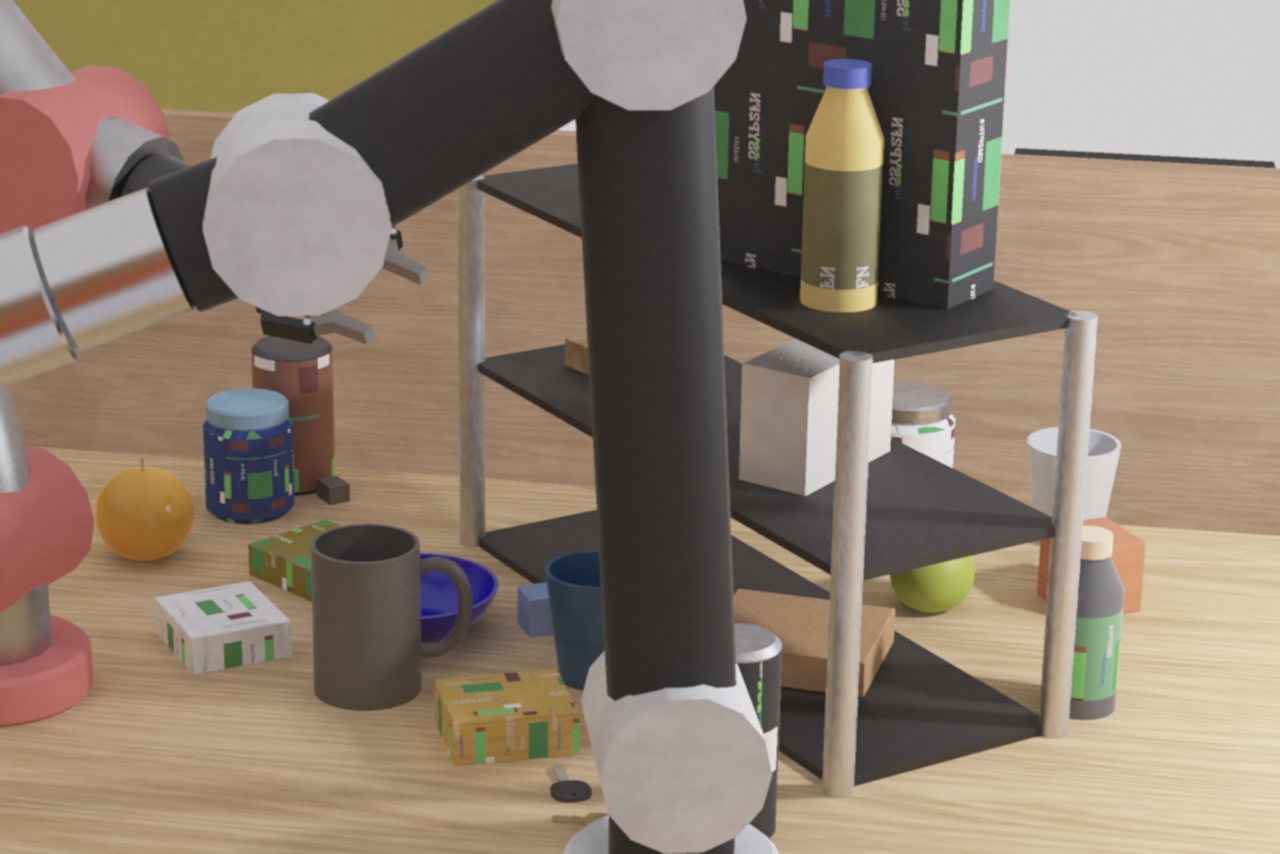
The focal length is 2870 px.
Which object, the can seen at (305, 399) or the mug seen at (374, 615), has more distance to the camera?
can
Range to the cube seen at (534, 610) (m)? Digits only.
2.08
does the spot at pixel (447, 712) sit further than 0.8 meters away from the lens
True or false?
true
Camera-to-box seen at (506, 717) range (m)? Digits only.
1.88
